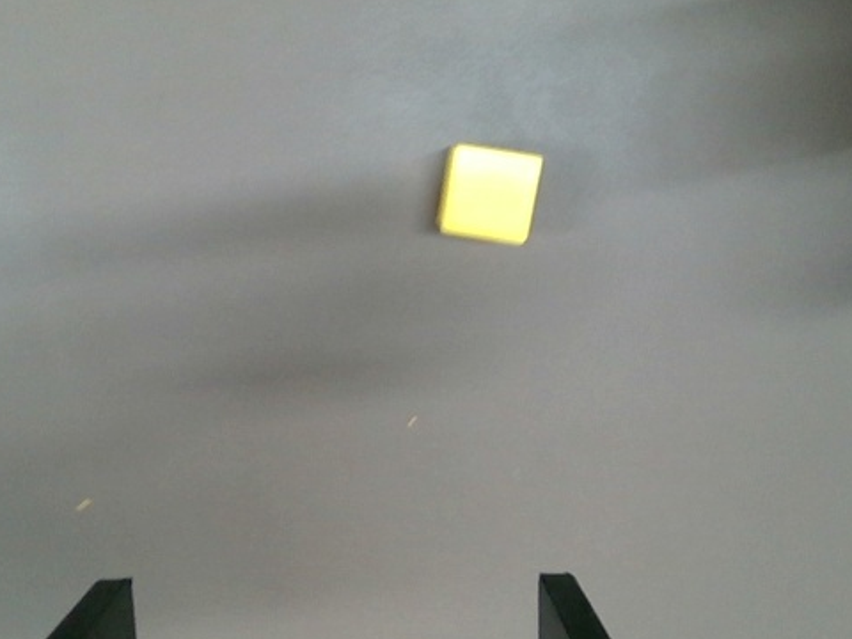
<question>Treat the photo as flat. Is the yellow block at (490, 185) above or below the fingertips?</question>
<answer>above</answer>
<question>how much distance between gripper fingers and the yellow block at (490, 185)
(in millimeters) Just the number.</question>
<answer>269</answer>
